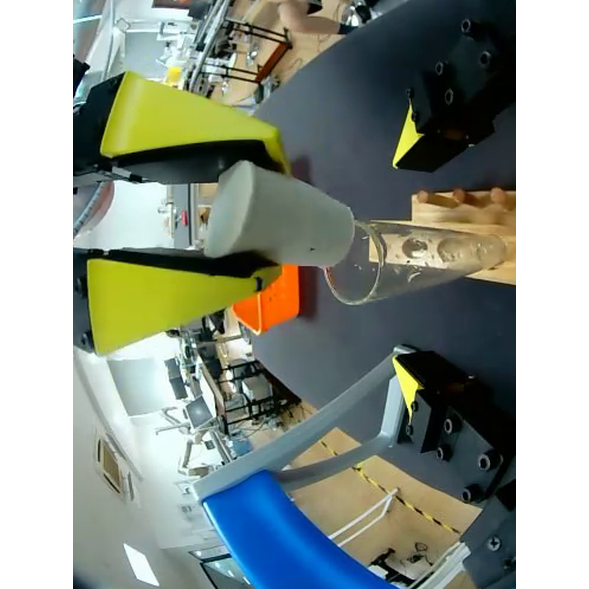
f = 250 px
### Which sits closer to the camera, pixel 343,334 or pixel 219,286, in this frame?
Pixel 219,286.

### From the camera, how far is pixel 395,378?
0.29 meters.

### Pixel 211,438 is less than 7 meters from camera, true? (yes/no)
Yes.

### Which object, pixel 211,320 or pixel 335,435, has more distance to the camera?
Pixel 211,320.

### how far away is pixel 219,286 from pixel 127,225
5.24 meters.

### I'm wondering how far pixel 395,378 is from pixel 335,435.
1.87 meters.

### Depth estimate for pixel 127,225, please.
3.98 meters.

